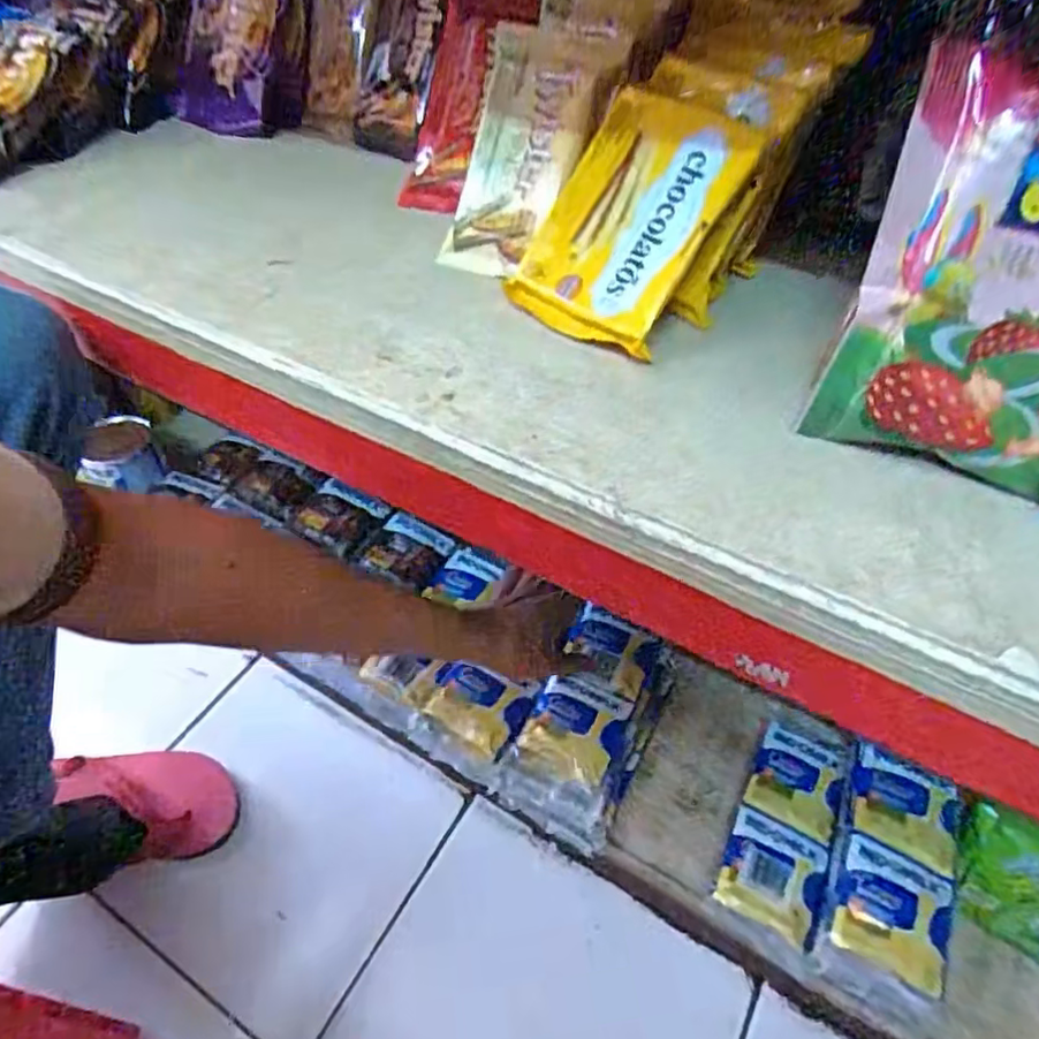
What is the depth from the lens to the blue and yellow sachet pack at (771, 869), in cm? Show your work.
Opposite edges: (724, 848), (823, 903)
Real span parallel to the image plane ≈ 9.2 cm
Span in pixels = √((823 − 724)² + (903 − 848)²) = 113 px
Focal length ≈ 690 px
Depth = focal length × real span ÷ span in pixels = 690 × 9.2 ÷ 113 = 56.2 cm
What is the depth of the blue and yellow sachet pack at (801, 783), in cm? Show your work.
Opposite edges: (753, 759), (840, 804)
Real span parallel to the image plane ≈ 8.6 cm
Span in pixels = √((840 − 753)² + (804 − 759)²) = 98 px
Depth = focal length × real span ÷ span in pixels = 690 × 8.6 ÷ 98 = 60.6 cm
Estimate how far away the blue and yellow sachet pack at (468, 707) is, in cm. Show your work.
Opposite edges: (413, 688), (524, 723)
Real span parallel to the image plane ≈ 10.4 cm
Span in pixels = √((524 − 413)² + (723 − 688)²) = 116 px
Depth = focal length × real span ÷ span in pixels = 690 × 10.4 ÷ 116 = 61.9 cm
